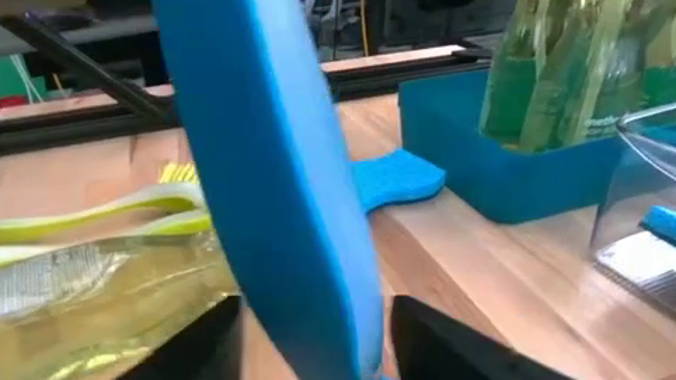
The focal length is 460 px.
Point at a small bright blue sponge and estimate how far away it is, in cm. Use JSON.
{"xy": [394, 178], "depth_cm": 41.1}
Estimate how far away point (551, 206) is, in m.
0.366
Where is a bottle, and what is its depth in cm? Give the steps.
Location: (535, 25)
Endpoints: (495, 50), (542, 66)
Apparent span = sqrt((542 - 495)^2 + (66 - 50)^2) = 50 px
Real span ≈ 4.0 cm
Distance from the camera = focal length * real span / apparent span = 460 * 4.0 / 50 = 36.8 cm
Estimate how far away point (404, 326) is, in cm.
9.5
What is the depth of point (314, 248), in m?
0.062
